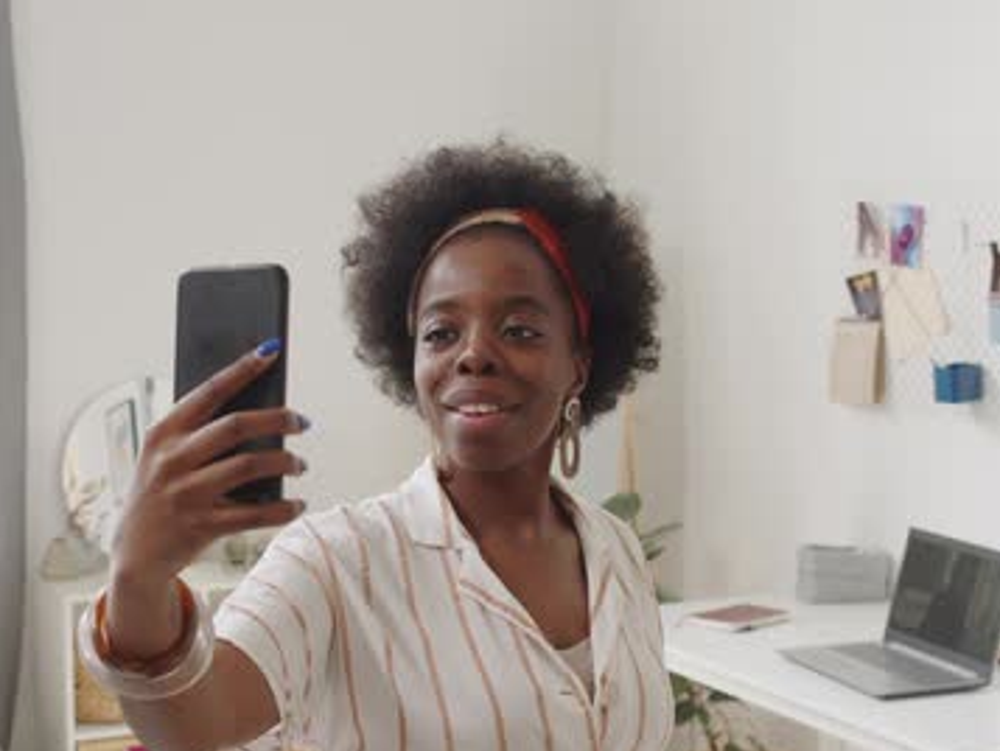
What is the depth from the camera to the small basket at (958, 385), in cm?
348.4
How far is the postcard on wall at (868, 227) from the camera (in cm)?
375.8
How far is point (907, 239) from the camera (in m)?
3.643
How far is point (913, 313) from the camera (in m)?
3.650
